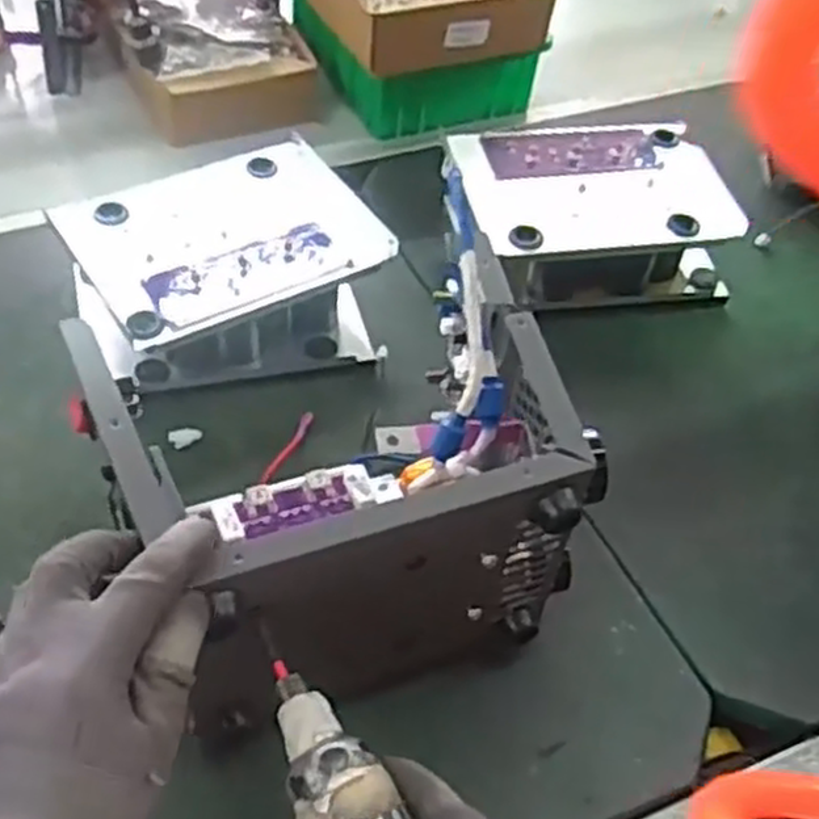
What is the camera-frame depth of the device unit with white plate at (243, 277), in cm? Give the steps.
Edges: (87, 326), (396, 237)
Actual span across the line of sight ≈ 23.0 cm
Span in pixels = √((396 - 87)² + (326 - 237)²) = 322 px
Focal length ≈ 970 px
Distance = focal length × actual span / span in pixels = 970 × 23.0 / 322 = 69.3 cm
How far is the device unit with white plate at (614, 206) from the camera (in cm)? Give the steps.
Edges: (475, 222), (741, 209)
Actual span across the line of sight ≈ 20.7 cm
Span in pixels = √((741 - 475)² + (222 - 209)²) = 266 px
Distance = focal length × actual span / span in pixels = 970 × 20.7 / 266 = 75.5 cm
